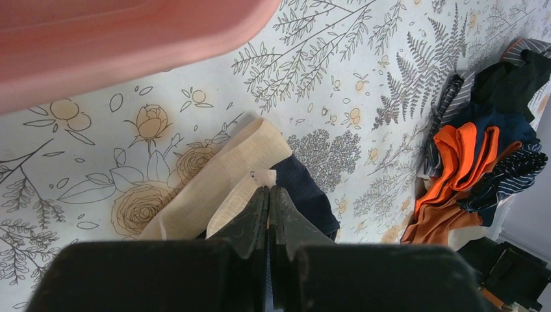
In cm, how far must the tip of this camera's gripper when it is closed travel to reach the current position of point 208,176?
4.9

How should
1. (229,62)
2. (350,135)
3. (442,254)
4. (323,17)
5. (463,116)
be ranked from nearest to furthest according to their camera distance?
(442,254)
(229,62)
(323,17)
(350,135)
(463,116)

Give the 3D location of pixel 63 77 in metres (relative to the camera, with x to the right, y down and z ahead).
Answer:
(-0.045, -0.017, 0.058)

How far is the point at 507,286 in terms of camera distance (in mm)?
440

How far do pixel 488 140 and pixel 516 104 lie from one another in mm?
64

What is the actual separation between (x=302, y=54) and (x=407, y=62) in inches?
4.92

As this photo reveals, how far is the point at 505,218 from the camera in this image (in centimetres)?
75.7

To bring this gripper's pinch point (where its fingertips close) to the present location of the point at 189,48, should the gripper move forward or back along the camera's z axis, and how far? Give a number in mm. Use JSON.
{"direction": "back", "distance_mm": 81}

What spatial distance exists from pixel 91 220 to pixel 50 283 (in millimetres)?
147

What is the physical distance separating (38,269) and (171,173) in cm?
8.4

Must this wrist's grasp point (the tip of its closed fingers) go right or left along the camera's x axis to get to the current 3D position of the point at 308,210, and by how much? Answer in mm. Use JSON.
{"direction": "right", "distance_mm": 29}

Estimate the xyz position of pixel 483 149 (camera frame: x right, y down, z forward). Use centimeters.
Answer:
(24.0, -1.1, 32.1)

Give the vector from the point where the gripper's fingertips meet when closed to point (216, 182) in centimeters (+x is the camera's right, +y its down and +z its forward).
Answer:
(-3.6, -0.4, 2.8)

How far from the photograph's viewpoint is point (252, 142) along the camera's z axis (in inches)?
7.04

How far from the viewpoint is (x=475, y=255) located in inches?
19.20

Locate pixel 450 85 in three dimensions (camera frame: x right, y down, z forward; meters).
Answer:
(0.196, -0.083, 0.313)

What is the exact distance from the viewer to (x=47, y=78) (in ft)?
0.185

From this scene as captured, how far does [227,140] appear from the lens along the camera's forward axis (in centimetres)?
18.3

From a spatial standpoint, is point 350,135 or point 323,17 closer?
point 323,17

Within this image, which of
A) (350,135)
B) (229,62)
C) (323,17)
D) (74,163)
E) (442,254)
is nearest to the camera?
(442,254)

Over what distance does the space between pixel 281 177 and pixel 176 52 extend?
147 millimetres

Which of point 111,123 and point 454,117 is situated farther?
point 454,117

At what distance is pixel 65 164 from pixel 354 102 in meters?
0.204

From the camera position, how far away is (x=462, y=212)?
404mm

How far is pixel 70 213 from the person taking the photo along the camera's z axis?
0.146 meters

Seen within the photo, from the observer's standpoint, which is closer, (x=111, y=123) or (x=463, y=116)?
(x=111, y=123)

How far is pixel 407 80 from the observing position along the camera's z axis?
10.57 inches
